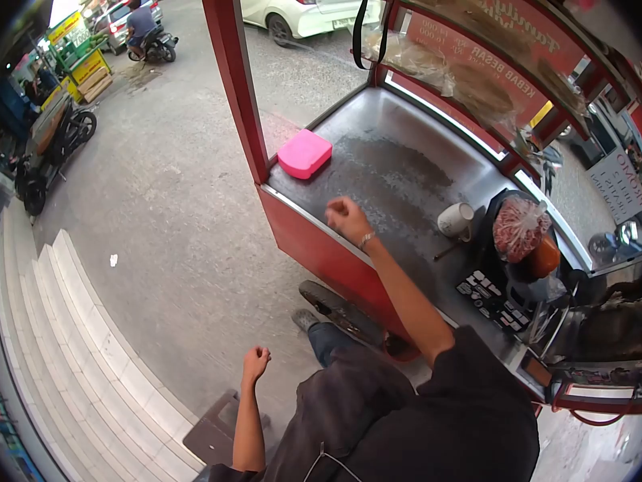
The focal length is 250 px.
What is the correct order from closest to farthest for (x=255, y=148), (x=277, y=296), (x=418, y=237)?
(x=255, y=148), (x=418, y=237), (x=277, y=296)

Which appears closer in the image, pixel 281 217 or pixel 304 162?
pixel 304 162

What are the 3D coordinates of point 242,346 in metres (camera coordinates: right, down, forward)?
(-0.504, 0.672, 1.425)

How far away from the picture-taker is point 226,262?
1.599m

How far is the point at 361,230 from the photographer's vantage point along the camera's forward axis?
52.5cm

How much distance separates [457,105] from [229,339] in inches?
65.64

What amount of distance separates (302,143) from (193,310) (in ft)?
4.505

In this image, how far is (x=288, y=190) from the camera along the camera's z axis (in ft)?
2.277

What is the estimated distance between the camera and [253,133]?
51.3cm

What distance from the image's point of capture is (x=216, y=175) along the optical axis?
1848 millimetres

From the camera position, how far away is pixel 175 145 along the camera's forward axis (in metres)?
1.939

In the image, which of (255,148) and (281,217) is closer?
(255,148)

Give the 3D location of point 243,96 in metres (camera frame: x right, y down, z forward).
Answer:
(-0.148, -0.279, 0.402)

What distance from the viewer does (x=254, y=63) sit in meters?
2.520

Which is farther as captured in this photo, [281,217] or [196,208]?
[196,208]

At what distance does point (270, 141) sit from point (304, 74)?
1247 mm

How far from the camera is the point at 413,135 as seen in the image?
31.82 inches

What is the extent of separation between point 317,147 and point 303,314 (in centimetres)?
102.8

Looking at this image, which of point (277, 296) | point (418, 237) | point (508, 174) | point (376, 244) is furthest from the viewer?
point (277, 296)

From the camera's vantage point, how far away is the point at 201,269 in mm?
1571

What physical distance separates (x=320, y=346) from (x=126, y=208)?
2.093m

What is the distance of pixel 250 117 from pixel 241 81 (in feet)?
0.342

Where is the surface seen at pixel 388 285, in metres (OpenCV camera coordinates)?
(0.134, 0.087, 0.475)
